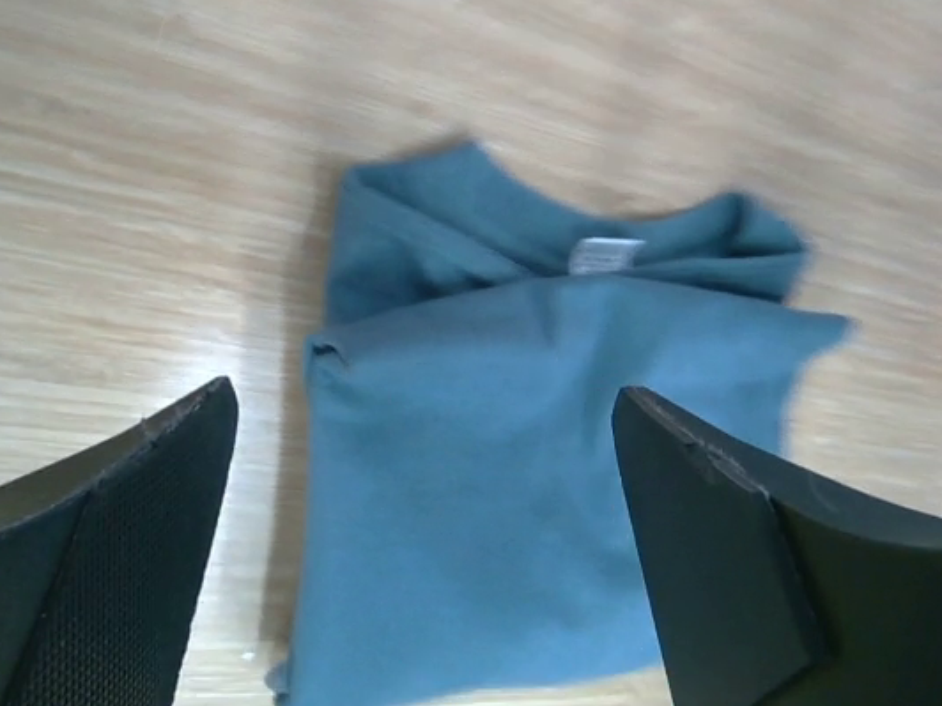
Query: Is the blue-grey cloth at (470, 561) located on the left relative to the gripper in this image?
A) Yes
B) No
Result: B)
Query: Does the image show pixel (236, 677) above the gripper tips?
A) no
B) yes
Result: A)
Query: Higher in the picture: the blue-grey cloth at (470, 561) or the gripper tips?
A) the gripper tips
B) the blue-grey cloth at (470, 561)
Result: A)
